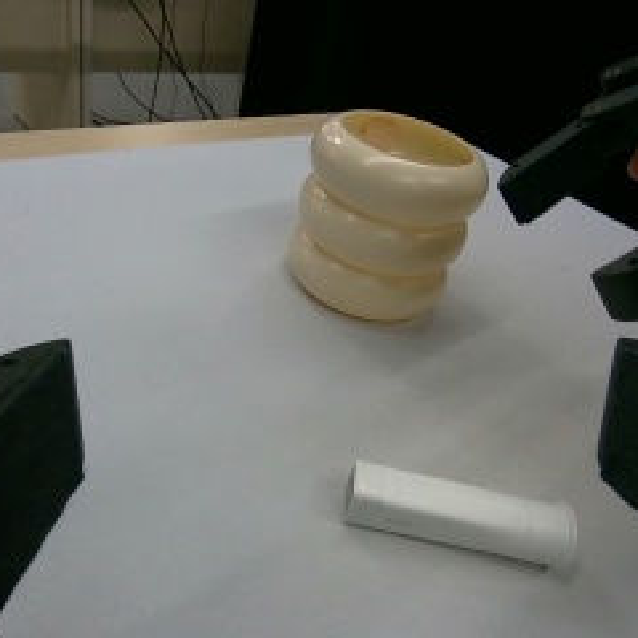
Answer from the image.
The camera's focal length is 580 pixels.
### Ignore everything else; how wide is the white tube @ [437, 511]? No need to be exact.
1 in

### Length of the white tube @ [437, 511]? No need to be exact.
4 in

